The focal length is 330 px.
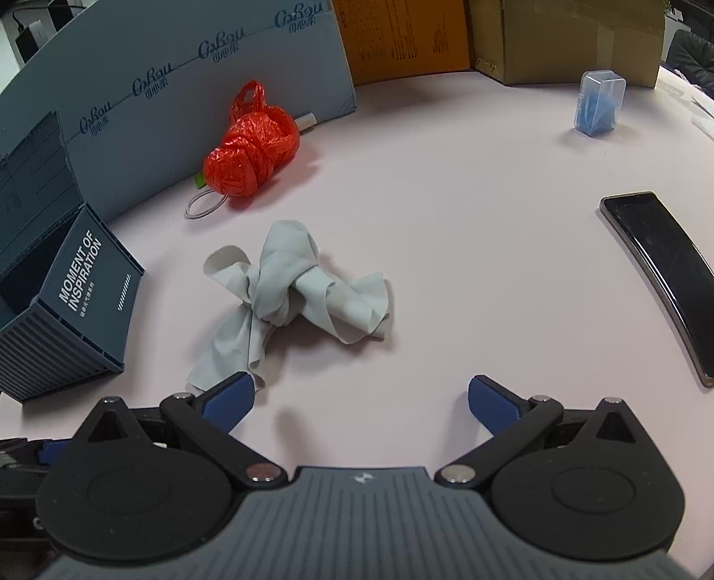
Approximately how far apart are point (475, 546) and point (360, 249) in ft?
0.67

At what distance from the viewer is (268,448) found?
0.16 metres

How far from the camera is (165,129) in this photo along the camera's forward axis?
0.31 meters

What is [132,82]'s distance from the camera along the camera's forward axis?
0.25 meters

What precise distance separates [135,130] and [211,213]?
0.17m

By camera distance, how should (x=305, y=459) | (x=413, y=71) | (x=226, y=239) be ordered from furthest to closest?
(x=413, y=71) > (x=226, y=239) > (x=305, y=459)

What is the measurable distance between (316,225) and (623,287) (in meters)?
0.23

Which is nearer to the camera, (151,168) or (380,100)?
(151,168)

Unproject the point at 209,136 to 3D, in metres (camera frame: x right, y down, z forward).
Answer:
(-0.182, -0.193, 0.338)

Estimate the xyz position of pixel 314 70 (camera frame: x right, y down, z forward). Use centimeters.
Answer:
(-5.3, -26.0, 31.6)

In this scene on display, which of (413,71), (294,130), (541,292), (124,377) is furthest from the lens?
(413,71)

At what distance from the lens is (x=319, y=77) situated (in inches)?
12.77

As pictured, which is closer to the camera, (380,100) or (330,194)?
(330,194)

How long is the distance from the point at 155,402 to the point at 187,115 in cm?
31.5

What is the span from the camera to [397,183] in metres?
0.27

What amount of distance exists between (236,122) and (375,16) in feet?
0.96

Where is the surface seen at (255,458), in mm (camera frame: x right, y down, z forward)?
(-22, 35, 62)

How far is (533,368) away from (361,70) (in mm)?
475

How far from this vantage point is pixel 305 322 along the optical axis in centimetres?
20.0

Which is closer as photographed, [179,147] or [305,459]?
[305,459]

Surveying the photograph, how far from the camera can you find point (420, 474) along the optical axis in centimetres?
5.7

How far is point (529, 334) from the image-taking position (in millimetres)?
165

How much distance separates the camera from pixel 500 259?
0.20 m
